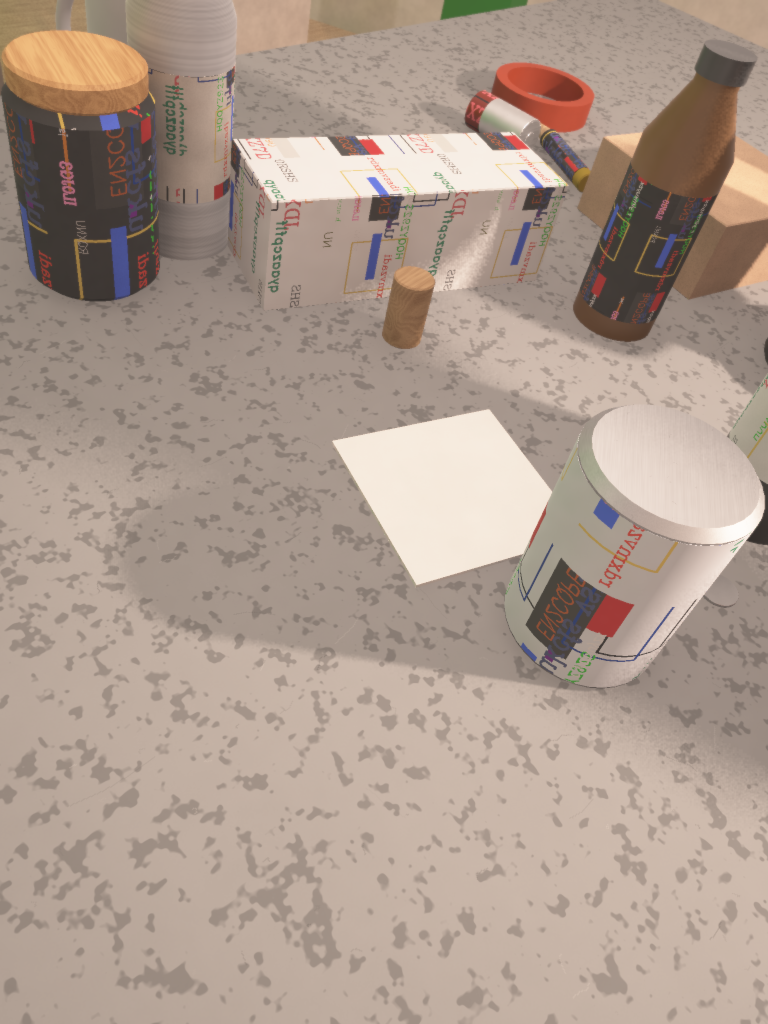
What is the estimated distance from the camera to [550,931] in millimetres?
301

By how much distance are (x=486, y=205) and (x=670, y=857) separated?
15.40 inches

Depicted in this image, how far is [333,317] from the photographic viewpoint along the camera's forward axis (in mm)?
527

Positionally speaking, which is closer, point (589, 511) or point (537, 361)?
point (589, 511)

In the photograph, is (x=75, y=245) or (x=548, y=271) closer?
(x=75, y=245)

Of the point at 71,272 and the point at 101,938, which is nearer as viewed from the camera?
the point at 101,938

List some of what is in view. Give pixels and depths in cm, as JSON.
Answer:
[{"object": "coin", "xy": [722, 593], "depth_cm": 42.4}, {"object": "can", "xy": [629, 542], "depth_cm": 30.3}]

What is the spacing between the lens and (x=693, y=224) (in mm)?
506

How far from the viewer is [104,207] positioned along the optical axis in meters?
0.449

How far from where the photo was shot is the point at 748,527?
0.993ft

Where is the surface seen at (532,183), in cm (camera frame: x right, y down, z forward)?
(9.6, -21.2, 53.6)

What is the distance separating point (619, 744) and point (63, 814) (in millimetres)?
225

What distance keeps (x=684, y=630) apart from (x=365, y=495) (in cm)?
17.1

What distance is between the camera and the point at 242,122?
0.686m

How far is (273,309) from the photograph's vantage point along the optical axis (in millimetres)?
520

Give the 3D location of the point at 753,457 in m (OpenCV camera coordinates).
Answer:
(0.191, -0.028, 0.428)

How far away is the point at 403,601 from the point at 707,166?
311 millimetres

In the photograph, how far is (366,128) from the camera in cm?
71.9
